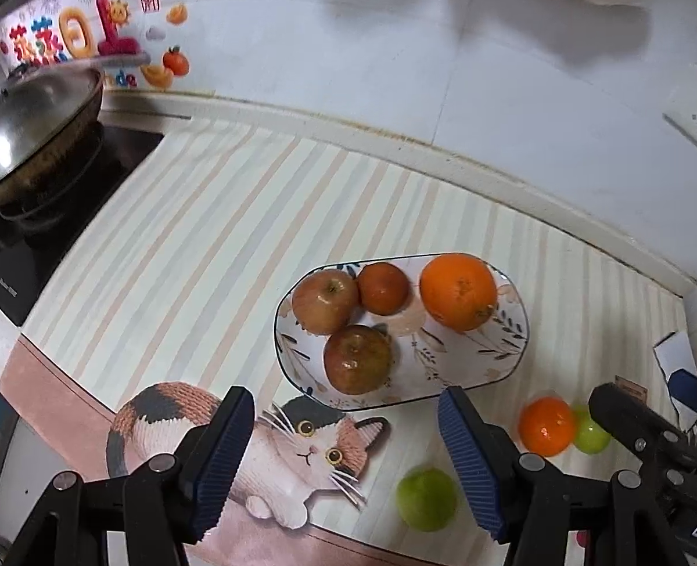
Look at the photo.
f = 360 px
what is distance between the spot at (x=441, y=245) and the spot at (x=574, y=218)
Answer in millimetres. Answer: Approximately 228 mm.
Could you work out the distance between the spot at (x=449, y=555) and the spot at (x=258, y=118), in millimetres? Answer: Approximately 645 mm.
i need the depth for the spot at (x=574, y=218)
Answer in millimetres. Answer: Approximately 456 mm.
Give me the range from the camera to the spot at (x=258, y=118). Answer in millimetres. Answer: Approximately 524 mm.
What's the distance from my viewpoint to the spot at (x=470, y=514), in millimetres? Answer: Approximately 288 mm.
